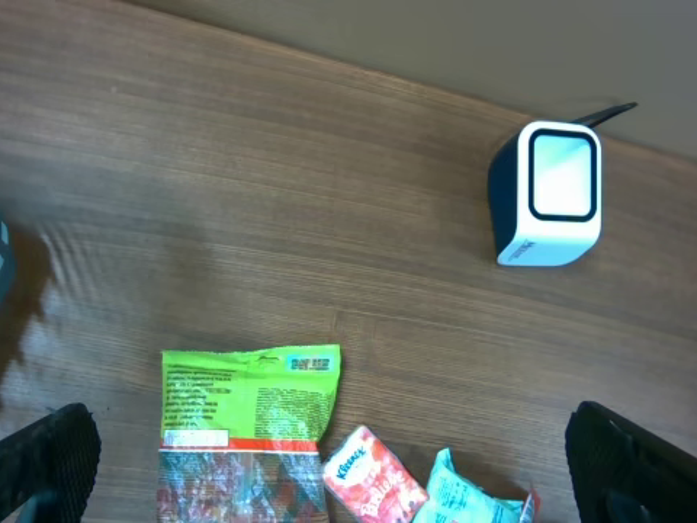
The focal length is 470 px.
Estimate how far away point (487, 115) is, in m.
0.542
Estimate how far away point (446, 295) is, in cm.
45.6
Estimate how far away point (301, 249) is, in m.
0.444
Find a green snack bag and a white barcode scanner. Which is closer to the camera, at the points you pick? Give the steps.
Green snack bag: at (249, 400), depth ≈ 36.4 cm
White barcode scanner: at (545, 172), depth ≈ 43.0 cm
Compare the depths: 36.4 < 43.0
Closer: green snack bag
